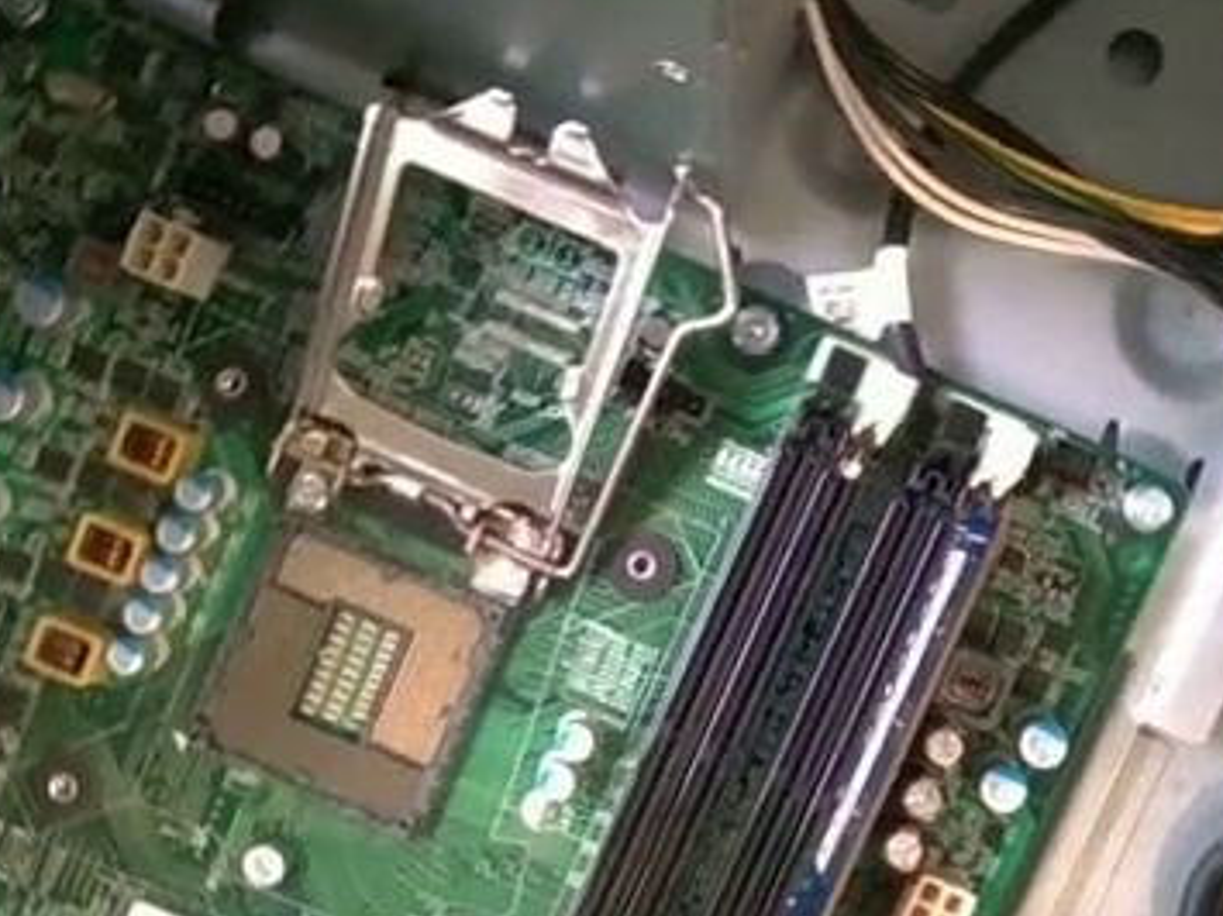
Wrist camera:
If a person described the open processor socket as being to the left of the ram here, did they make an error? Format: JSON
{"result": "no"}

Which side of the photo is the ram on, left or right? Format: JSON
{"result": "right"}

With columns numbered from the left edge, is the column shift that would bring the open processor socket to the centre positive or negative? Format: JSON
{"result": "positive"}

